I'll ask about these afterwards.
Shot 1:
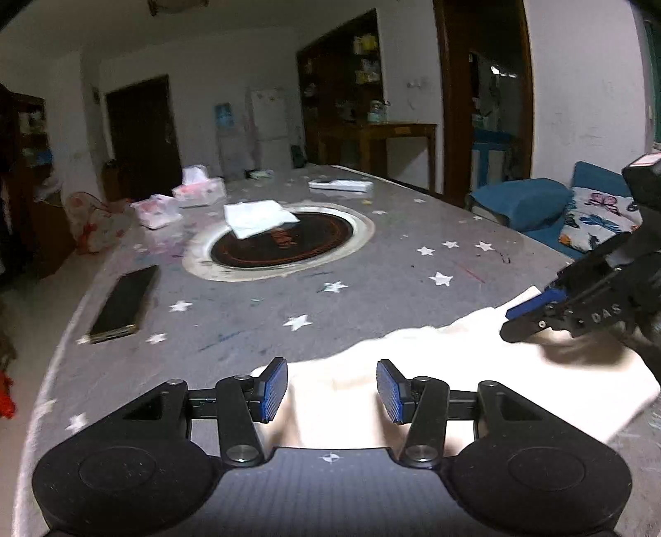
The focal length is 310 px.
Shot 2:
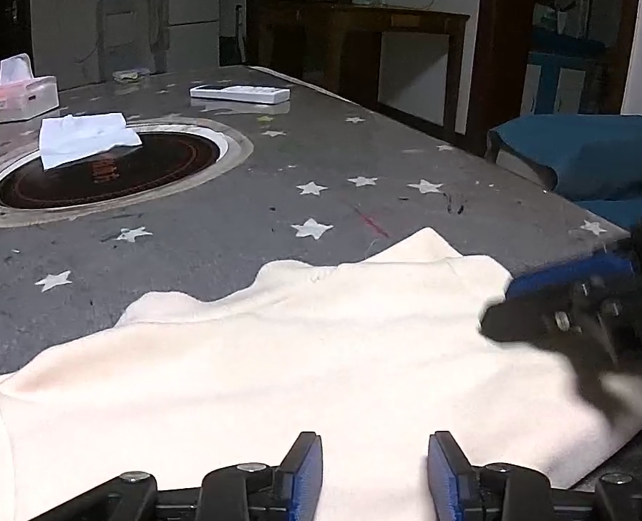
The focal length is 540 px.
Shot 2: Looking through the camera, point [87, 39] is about 413.8 centimeters away.
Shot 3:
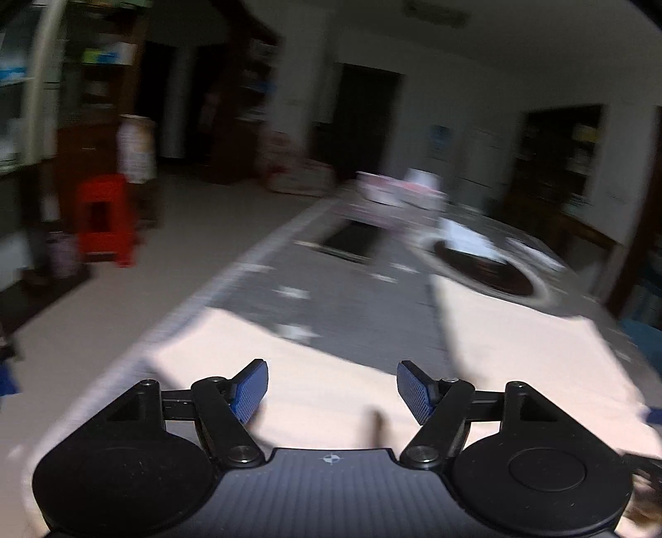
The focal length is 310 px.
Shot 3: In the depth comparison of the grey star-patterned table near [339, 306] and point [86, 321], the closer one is the grey star-patterned table near [339, 306].
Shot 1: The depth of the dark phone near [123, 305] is 32.4 centimeters.
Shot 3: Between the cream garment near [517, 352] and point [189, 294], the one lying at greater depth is point [189, 294].
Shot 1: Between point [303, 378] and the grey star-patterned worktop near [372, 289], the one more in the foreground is point [303, 378].
